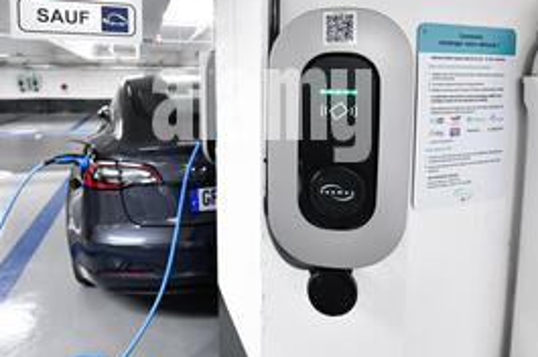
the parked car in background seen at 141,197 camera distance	120.8 inches
